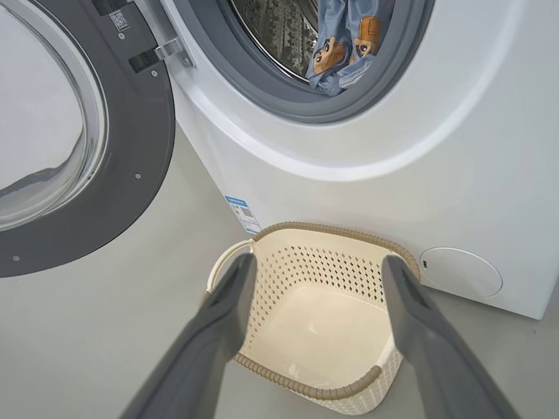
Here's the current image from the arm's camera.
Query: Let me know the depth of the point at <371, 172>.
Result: Around 355 mm
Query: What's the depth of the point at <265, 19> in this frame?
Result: Around 504 mm
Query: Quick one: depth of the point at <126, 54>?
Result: Around 398 mm
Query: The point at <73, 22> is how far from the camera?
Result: Around 359 mm
